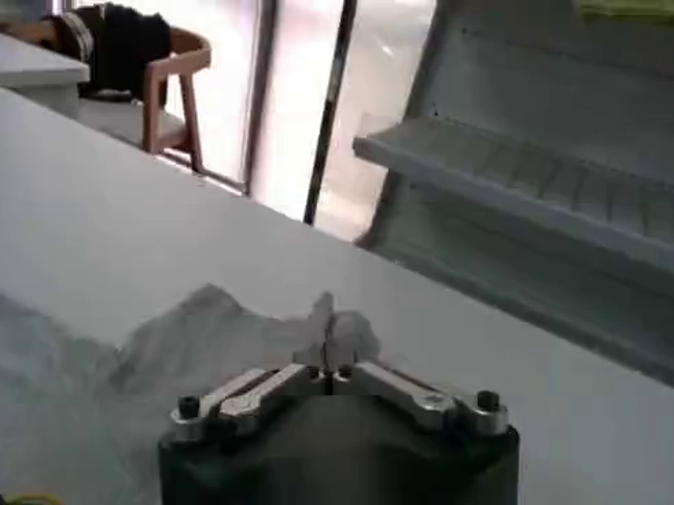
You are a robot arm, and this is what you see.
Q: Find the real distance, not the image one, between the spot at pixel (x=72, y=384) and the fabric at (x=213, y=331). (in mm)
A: 78 millimetres.
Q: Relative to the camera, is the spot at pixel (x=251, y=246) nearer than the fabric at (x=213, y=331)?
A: No.
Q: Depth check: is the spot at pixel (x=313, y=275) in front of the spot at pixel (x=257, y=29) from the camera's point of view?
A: Yes.
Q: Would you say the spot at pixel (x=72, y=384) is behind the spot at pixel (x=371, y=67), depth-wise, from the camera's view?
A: No.
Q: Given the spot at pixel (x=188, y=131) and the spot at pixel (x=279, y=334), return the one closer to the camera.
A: The spot at pixel (x=279, y=334).
